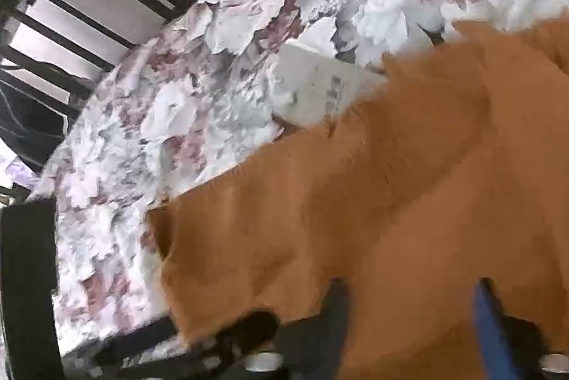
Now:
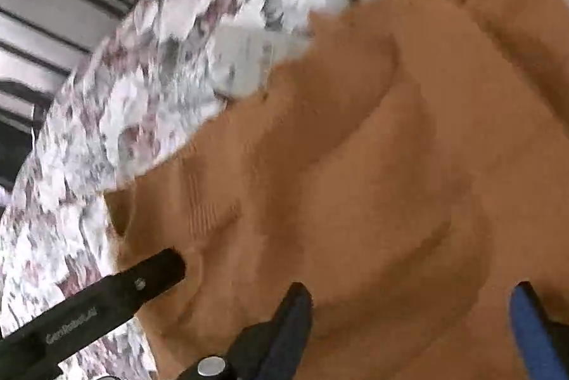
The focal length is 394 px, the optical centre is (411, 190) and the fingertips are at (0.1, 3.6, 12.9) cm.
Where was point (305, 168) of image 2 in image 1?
[374, 211]
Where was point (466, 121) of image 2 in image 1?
[553, 186]
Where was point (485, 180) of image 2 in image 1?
out of view
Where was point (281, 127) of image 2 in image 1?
[349, 166]
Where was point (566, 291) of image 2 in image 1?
out of view
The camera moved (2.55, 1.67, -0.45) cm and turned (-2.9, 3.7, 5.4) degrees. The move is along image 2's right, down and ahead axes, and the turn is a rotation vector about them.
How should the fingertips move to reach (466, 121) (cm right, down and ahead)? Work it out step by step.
Match in image 1: (553, 186)
Lens distortion: too large to triangulate
Depth ≈ 15.1 cm
Right of the camera = (x − centre x) × depth / focal length = (466 − 411) × 15.1 / 394 = 2.1 cm
Down from the camera = (y − centre y) × depth / focal length = (121 − 190) × 15.1 / 394 = -2.6 cm
Offset = (right, down, depth) − fingertips = (2.1, -2.6, 15.1) − (0.1, 3.6, 12.9) = (2.0, -6.2, 2.2) cm
If I closed now, would that point be between the fingertips? no
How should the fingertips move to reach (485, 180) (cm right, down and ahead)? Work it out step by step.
Match in image 1: out of view, so can't triangulate
Depth ≈ 14.8 cm
Right of the camera = (x − centre x) × depth / focal length = (485 − 411) × 14.8 / 394 = 2.8 cm
Down from the camera = (y − centre y) × depth / focal length = (180 − 190) × 14.8 / 394 = -0.4 cm
Offset = (right, down, depth) − fingertips = (2.8, -0.4, 14.8) − (0.1, 3.6, 12.9) = (2.7, -4.0, 1.9) cm
If I closed now, would that point be between the fingertips? no
